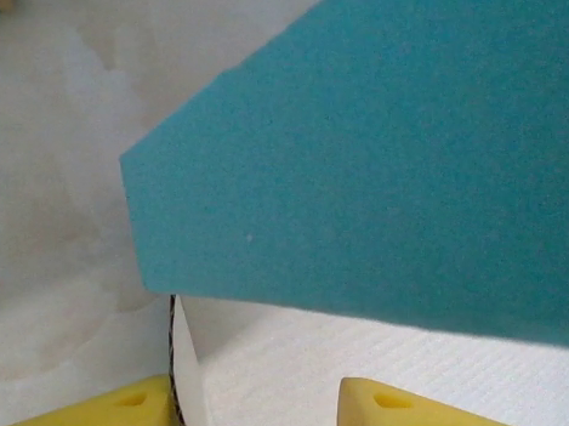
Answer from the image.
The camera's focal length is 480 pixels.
> Which is the far one, the point at (132,296) or the point at (117,391)?
The point at (132,296)
> does the camera sit more than 2.6 inches from the point at (123,348)
Answer yes or no.
Yes
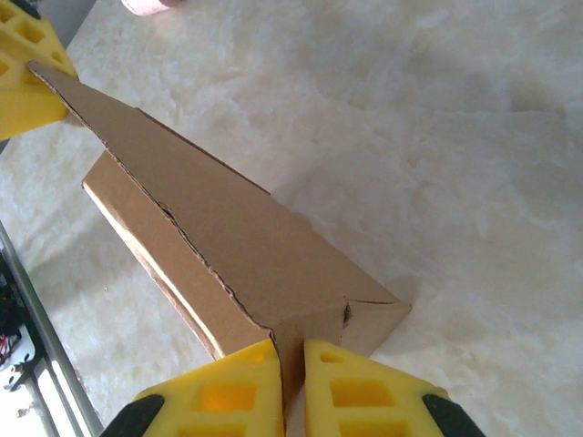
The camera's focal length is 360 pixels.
> Which is the far one, the point at (240,78) or the point at (384,108)?
The point at (240,78)
> does the camera sit more than 7 inches from the point at (520,241)
Answer yes or no.
Yes
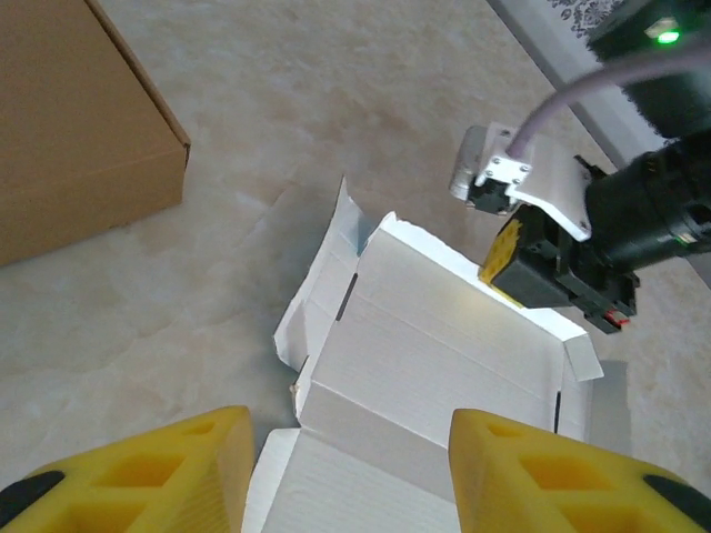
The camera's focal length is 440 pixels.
> Which is the far one, the point at (306,352) or the point at (80,279)?
The point at (306,352)
> does the camera sit more than 20 inches from the point at (201,248)
Answer yes or no.
No
